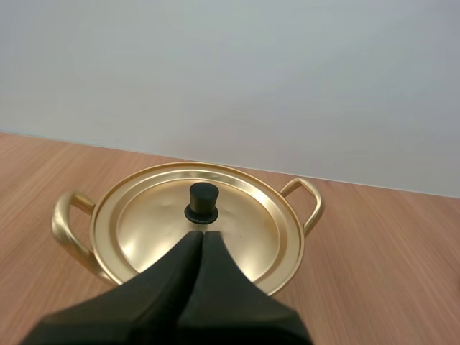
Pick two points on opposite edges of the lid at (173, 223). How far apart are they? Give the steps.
True span: about 16.0 cm
Edges: (93, 218), (303, 233)
Span in the image = sqrt((303 - 93)^2 + (233 - 218)^2) = 211 px
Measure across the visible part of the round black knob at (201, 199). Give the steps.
True span: about 3.3 cm
Edges: (201, 223), (202, 182)
Span in the image = sqrt((202 - 201)^2 + (223 - 182)^2) = 41 px
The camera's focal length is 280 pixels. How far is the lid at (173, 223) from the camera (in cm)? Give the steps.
Distance = focal length * true span / span in the image = 280 * 16.0 / 211 = 21.2 cm
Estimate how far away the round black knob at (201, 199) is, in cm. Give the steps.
Distance = focal length * true span / span in the image = 280 * 3.3 / 41 = 22.5 cm
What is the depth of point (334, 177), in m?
0.456
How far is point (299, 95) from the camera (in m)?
0.382
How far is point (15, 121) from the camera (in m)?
0.400
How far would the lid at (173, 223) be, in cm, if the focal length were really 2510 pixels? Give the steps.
Distance = focal length * true span / span in the image = 2510 * 16.0 / 211 = 190.3 cm
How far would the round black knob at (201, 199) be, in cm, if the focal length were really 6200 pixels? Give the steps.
Distance = focal length * true span / span in the image = 6200 * 3.3 / 41 = 499.0 cm
